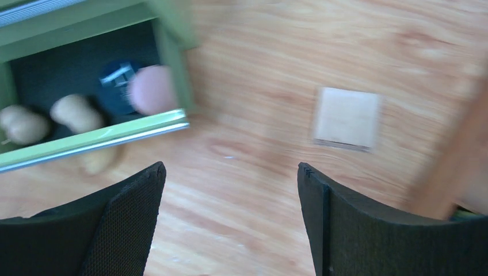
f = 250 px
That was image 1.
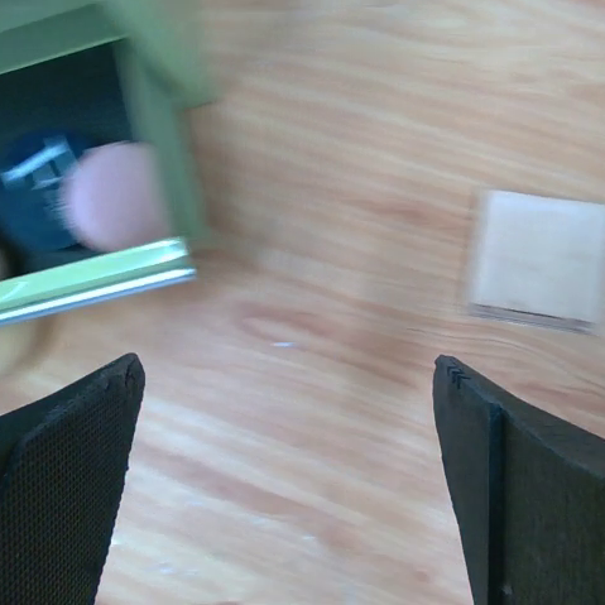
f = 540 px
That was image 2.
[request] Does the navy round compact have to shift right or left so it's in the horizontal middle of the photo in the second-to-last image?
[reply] Right.
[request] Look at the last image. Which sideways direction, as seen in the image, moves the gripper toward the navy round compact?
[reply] Left.
